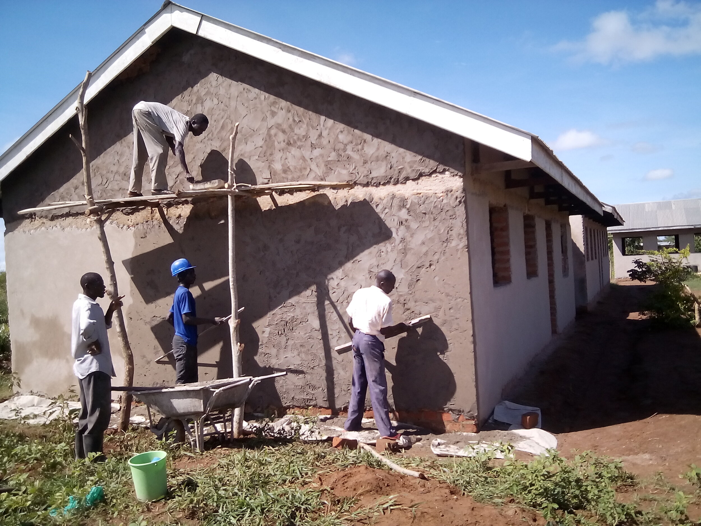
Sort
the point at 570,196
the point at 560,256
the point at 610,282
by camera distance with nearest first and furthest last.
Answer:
the point at 570,196 → the point at 560,256 → the point at 610,282

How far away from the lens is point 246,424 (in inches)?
241

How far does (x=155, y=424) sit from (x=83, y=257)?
8.76 ft

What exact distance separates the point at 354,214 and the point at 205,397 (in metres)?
2.43

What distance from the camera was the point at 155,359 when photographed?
6.94m

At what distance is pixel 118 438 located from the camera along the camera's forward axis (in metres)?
5.72

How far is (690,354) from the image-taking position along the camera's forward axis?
31.5ft

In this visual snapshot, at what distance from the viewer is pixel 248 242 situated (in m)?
6.48

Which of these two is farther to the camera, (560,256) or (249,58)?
(560,256)

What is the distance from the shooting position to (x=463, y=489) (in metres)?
3.97

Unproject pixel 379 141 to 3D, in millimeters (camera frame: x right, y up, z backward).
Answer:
(309, 1295, -5918)

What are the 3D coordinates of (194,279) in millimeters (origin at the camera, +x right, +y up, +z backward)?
(-1716, -182, -6105)

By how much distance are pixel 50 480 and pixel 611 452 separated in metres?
4.97

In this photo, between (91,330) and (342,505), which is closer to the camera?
(342,505)

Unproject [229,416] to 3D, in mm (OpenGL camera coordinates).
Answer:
(-1351, -1716, -6223)

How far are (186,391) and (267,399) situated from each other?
5.66 ft

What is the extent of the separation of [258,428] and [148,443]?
1.07m

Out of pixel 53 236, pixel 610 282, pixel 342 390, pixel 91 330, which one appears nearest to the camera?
pixel 91 330

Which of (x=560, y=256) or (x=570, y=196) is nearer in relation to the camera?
(x=570, y=196)

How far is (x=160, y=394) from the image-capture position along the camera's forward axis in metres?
4.94

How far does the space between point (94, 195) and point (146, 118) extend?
1620mm

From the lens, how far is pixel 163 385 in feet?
22.6

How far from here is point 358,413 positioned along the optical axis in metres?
5.60
